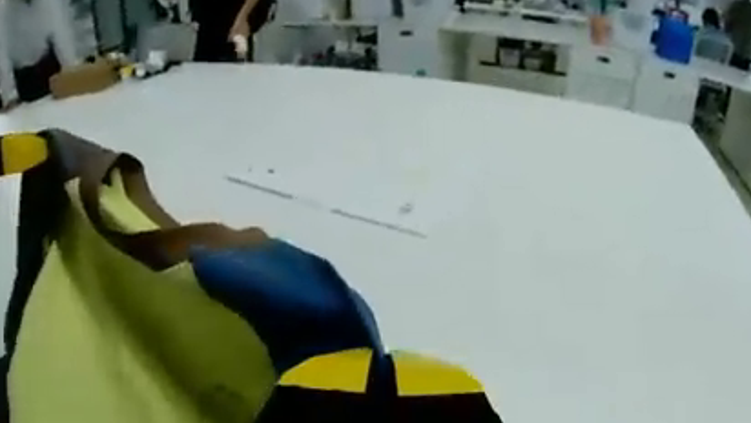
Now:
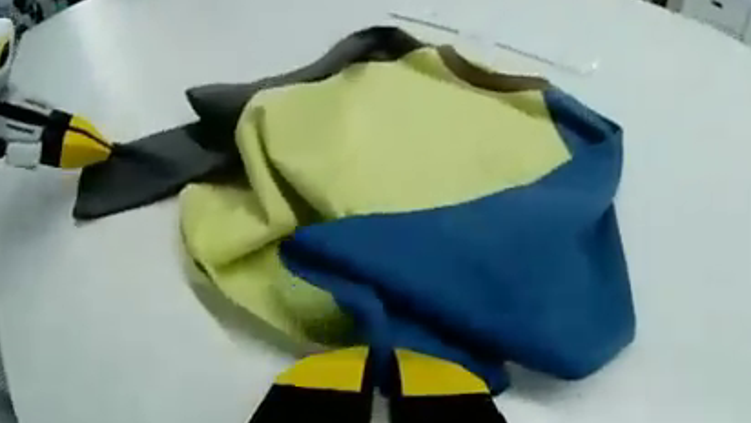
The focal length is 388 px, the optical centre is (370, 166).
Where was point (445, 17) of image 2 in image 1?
[285, 172]
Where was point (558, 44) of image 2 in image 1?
[402, 194]
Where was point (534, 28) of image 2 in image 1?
[379, 173]
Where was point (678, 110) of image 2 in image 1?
[540, 256]
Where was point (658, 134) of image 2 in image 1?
[507, 306]
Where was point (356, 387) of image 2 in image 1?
on the gripper
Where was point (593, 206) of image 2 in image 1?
out of view
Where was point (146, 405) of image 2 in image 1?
out of view
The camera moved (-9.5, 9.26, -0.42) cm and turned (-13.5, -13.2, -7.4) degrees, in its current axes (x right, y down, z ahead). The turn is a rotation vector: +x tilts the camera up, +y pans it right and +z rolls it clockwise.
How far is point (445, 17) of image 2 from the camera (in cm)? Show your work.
Same point in image 1: (285, 172)
Lens distortion: too large to triangulate
Depth ≈ 50.5 cm
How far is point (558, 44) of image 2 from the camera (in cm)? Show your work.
Same point in image 1: (402, 194)
Lens distortion: too large to triangulate
Depth ≈ 42.7 cm
